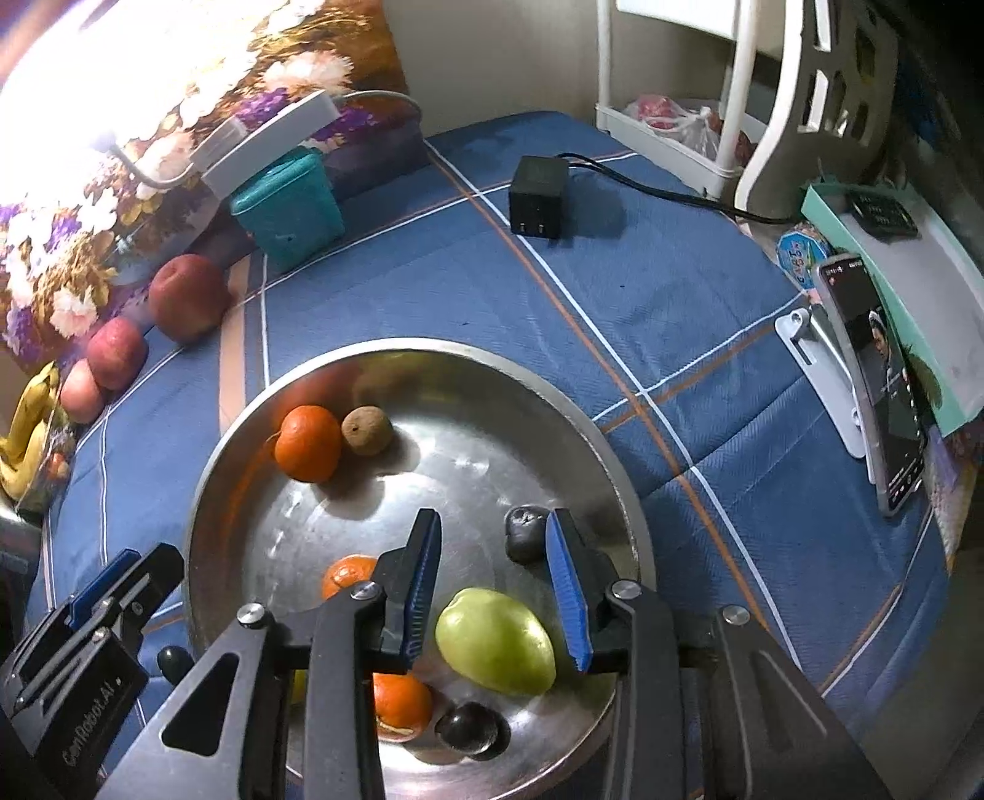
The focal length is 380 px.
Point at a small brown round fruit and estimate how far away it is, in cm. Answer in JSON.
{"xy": [366, 431], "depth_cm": 17.7}
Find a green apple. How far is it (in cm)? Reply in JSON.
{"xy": [495, 639], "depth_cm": 12.2}
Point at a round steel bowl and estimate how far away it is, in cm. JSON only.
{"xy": [430, 357], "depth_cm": 18.0}
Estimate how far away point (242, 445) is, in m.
0.18
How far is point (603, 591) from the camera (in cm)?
7.7
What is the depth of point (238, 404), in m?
0.22
